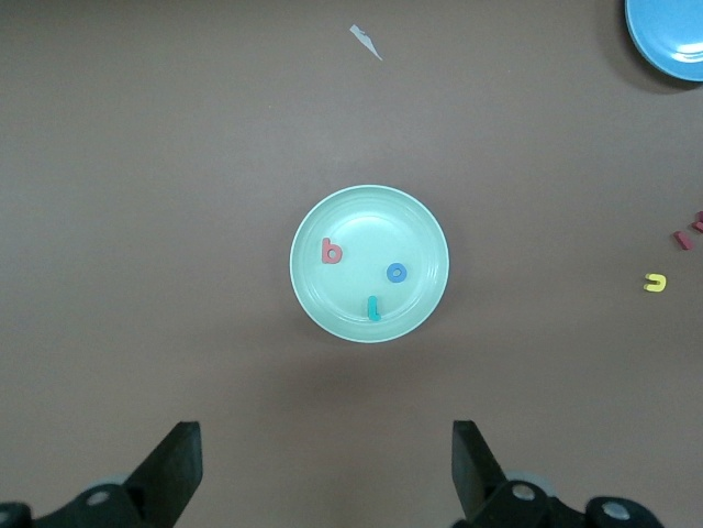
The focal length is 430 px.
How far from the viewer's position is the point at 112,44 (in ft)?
1.69

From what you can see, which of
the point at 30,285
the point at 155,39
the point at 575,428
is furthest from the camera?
the point at 575,428

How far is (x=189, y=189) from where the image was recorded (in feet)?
1.77

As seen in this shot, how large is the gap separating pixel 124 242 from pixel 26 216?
5.00 inches

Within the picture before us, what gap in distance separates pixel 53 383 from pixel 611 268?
2.494 feet

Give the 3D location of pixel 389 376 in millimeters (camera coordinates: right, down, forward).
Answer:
(46, 145, 573)

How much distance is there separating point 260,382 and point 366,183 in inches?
11.72

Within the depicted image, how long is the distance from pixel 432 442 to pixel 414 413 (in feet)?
0.17

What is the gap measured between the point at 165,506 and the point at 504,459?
1.882ft

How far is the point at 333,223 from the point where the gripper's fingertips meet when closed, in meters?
0.40

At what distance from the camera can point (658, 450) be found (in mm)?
594

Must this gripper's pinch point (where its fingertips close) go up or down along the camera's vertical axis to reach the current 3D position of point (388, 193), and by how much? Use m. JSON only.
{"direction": "up", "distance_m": 0.155}

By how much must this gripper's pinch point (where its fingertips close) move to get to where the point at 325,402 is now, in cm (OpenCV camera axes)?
(-2.9, 11.8, 41.1)

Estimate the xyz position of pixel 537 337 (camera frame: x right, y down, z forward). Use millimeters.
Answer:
(246, 92, 570)

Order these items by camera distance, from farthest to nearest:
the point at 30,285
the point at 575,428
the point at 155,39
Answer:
the point at 575,428 > the point at 30,285 > the point at 155,39

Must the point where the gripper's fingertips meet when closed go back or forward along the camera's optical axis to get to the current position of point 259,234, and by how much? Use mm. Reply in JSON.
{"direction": "forward", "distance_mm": 383}

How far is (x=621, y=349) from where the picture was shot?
575 millimetres

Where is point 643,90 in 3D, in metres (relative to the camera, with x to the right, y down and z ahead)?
(0.365, -0.226, 0.535)

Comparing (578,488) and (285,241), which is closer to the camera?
(285,241)

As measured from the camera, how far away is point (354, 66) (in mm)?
525

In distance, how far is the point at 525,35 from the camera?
52.4cm

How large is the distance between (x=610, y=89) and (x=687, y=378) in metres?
0.40

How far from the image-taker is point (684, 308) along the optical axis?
1.869 feet

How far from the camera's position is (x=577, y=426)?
58.7cm

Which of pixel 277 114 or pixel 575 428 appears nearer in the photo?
pixel 277 114

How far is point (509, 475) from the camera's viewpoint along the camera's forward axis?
0.59m
